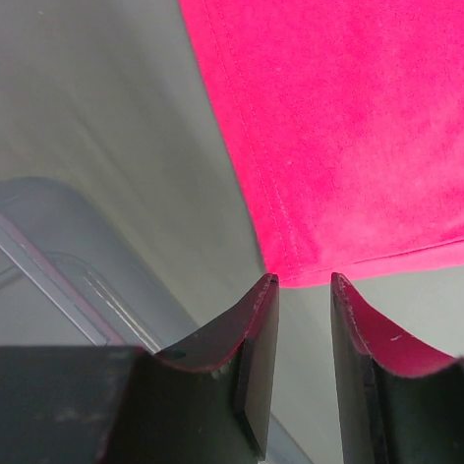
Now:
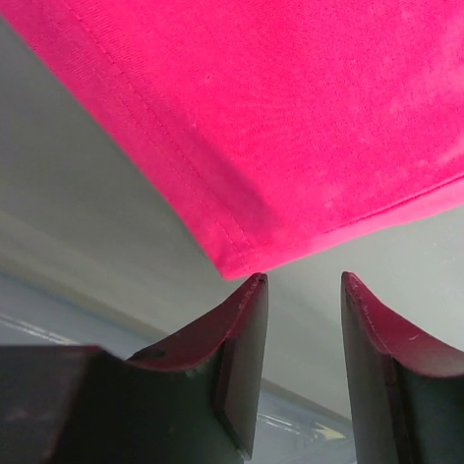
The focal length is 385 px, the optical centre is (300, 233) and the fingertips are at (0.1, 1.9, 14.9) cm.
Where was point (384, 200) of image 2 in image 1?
[402, 246]
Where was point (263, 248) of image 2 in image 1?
[308, 265]
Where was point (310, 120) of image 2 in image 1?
[361, 178]
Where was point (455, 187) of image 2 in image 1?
[454, 248]
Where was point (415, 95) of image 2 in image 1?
[433, 178]
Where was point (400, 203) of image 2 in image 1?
[413, 251]
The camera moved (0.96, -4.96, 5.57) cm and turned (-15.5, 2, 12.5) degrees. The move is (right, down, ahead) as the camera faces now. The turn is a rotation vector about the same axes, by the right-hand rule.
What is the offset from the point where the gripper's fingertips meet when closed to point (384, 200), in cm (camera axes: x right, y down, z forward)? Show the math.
Match in image 1: (402, 246)
Lens distortion: small
Without the rotation = (402, 246) rotated by (15.5, -2, -12.5) degrees = (380, 119)
Parallax in y = 119 - 200 = -81 px
Pixels from centre = 119 - 233 = -114 px
Depth = (focal length * move down - pixels from centre * move ahead) / parallax = (385 * (-4.96) - (-114) * 5.57) / (-81) = (-1909.6 - (-634.98)) / (-81) = -1274.62 / (-81) = 15.7 cm
Right of the camera = (x - centre x) * depth / focal length = (384 - 300) * 15.7 / 385 = 3.4 cm
Down from the camera = (y - centre y) * depth / focal length = (200 - 233) * 15.7 / 385 = -1.3 cm
From the fingertips = (right, down, depth) - fingertips = (3.4, -1.3, 15.7) - (0.1, 1.9, 14.9) = (3.3, -3.2, 0.8) cm
Would closing now pinch that exact spot? no
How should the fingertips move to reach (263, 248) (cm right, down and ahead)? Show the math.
Match in image 1: (308, 265)
Lens distortion: small
Without the rotation = (308, 265) rotated by (15.5, -2, -12.5) degrees = (290, 160)
Parallax in y = 160 - 248 = -88 px
Pixels from centre = 160 - 233 = -73 px
Depth = (focal length * move down - pixels from centre * move ahead) / parallax = (385 * (-4.96) - (-73) * 5.57) / (-88) = (-1909.6 - (-406.61)) / (-88) = -1502.99 / (-88) = 17.1 cm
Right of the camera = (x - centre x) * depth / focal length = (263 - 300) * 17.1 / 385 = -1.6 cm
Down from the camera = (y - centre y) * depth / focal length = (248 - 233) * 17.1 / 385 = 0.7 cm
From the fingertips = (right, down, depth) - fingertips = (-1.6, 0.7, 17.1) - (0.1, 1.9, 14.9) = (-1.7, -1.2, 2.2) cm
Would closing now pinch that exact spot? no
